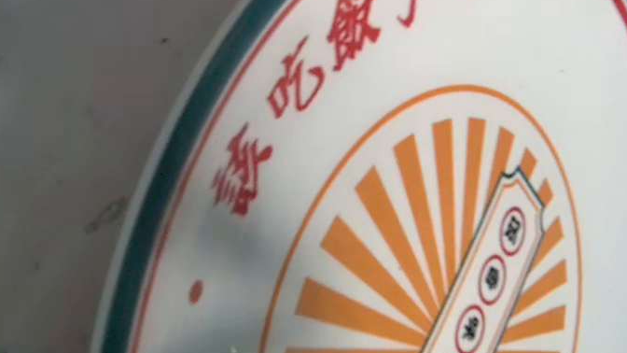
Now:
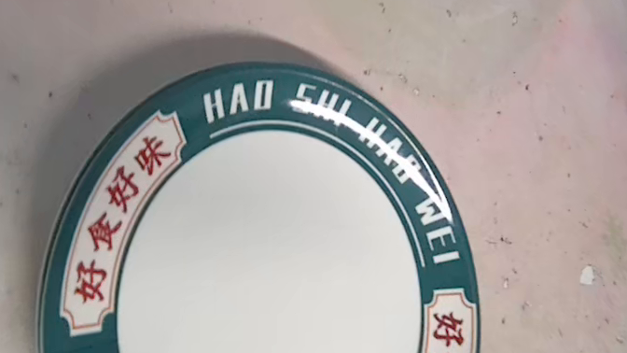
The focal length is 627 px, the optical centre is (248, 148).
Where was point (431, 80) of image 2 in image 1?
out of view
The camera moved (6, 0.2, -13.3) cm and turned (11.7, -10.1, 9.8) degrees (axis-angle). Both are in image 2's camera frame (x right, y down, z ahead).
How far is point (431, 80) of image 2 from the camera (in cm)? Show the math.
Match in image 1: out of view, so can't triangulate
Depth by eye ≈ 31.2 cm
